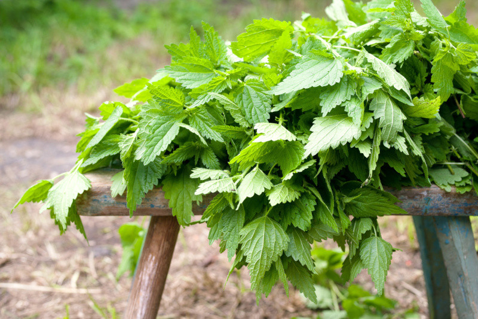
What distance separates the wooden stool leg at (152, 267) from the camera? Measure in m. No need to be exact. 0.74 m
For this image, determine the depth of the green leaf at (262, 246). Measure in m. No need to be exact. 0.61 m
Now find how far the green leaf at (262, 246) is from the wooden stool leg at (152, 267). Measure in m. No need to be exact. 0.19 m
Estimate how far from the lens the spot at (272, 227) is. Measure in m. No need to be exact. 0.62 m
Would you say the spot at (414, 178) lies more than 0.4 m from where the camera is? Yes
